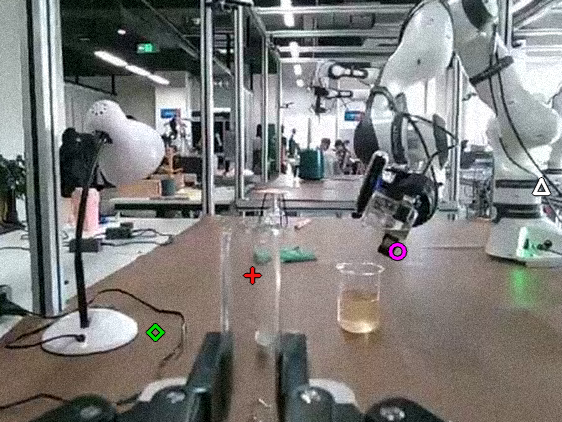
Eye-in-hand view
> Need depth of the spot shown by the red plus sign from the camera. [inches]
5.5 inches
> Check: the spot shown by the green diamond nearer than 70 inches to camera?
Yes
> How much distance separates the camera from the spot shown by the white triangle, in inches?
48.2 inches
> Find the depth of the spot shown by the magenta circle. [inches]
53.1 inches
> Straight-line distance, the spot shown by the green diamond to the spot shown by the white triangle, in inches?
39.8 inches
